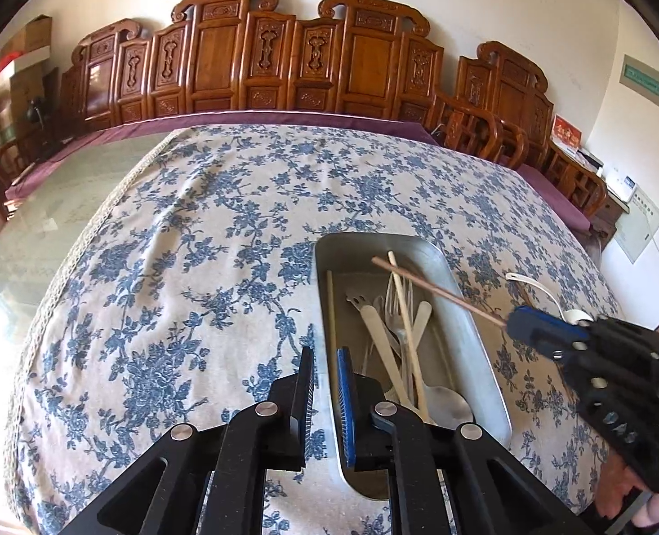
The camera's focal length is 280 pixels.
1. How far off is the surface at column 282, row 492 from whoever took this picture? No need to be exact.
Its depth is about 5 inches.
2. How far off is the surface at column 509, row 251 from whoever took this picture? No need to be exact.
Its depth is about 15 inches.
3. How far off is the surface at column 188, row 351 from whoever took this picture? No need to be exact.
Its depth is about 8 inches.
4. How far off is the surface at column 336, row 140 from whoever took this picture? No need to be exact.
Its depth is about 22 inches.
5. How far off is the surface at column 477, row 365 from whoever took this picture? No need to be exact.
Its depth is about 7 inches.
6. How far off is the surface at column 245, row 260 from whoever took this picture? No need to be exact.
Its depth is about 11 inches.
